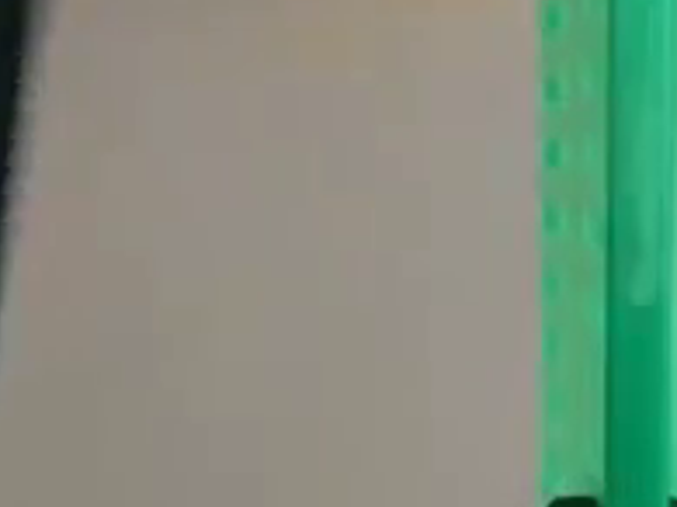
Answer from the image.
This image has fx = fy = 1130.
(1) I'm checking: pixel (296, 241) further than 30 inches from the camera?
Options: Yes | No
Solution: No
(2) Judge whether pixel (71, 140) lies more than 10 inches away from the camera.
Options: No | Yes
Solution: Yes
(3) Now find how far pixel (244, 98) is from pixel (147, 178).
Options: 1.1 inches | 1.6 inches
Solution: 1.6 inches
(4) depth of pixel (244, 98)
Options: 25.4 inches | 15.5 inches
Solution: 15.5 inches
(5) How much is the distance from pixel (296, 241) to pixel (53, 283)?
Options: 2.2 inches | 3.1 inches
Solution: 3.1 inches
